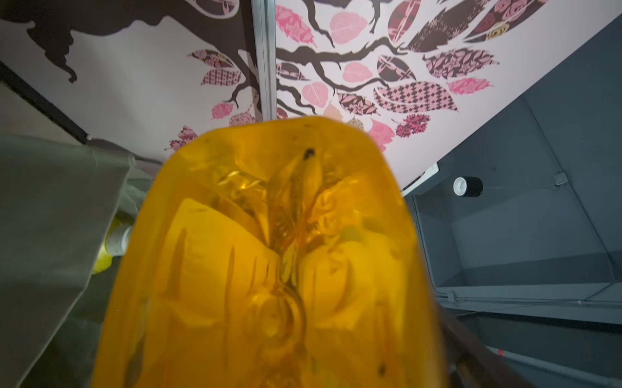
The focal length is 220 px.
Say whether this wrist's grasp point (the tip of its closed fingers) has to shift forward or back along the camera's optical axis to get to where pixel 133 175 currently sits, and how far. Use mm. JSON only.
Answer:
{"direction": "forward", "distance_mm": 116}

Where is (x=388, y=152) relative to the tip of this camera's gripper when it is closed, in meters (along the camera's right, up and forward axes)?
(0.226, 0.145, 0.558)

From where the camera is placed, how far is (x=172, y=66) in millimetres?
398

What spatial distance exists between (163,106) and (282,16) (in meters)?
0.34

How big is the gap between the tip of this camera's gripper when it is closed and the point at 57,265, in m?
0.20

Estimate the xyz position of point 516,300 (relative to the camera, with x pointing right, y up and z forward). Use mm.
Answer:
(1690, -894, 1806)

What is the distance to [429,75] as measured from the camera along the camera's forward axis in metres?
0.42

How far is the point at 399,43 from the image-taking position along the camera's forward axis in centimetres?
36.2

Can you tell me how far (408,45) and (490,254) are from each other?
287.0cm

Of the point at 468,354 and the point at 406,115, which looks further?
the point at 406,115

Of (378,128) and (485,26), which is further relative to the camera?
(378,128)

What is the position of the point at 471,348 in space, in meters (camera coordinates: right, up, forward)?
(0.046, -0.045, 0.064)

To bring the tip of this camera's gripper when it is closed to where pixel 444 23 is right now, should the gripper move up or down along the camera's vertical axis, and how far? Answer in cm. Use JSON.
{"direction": "up", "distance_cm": 28.8}

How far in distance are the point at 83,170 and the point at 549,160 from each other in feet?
9.85

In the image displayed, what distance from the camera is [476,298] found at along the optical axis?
215.0 cm

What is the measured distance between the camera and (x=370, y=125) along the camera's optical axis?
1.777 ft

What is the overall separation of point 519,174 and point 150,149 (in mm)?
3037

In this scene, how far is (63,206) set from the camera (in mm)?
168

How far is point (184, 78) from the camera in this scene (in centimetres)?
42.1

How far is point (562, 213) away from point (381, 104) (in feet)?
8.19

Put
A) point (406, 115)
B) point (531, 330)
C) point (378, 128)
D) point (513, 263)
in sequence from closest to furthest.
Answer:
1. point (406, 115)
2. point (378, 128)
3. point (531, 330)
4. point (513, 263)

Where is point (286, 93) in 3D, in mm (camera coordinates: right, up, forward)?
(-54, 181, 450)

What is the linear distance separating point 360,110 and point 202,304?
485mm

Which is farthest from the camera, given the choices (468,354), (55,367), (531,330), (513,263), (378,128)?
(513,263)

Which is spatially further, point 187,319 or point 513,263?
point 513,263

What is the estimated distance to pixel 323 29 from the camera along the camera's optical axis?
0.34 m

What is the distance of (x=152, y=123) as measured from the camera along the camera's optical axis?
20.78 inches
